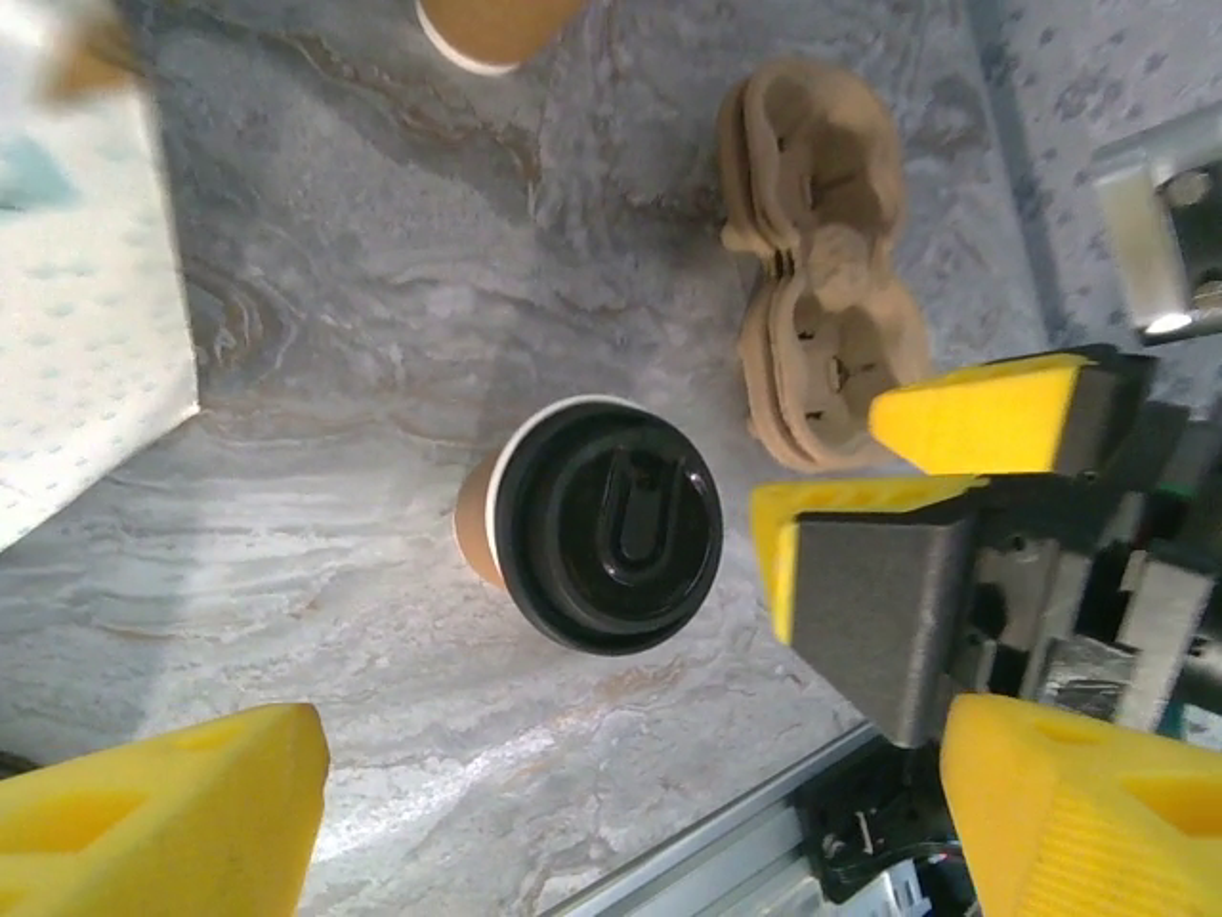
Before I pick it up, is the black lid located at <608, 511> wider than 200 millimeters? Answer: no
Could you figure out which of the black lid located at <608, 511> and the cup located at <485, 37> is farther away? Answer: the cup
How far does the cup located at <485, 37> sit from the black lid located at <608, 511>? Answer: 230 millimeters
